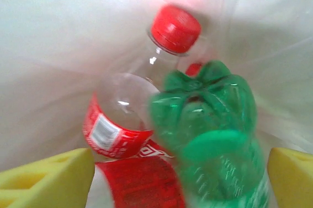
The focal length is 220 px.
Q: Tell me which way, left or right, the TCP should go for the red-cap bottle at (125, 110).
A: Should be left.
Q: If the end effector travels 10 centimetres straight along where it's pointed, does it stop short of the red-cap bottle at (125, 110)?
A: no
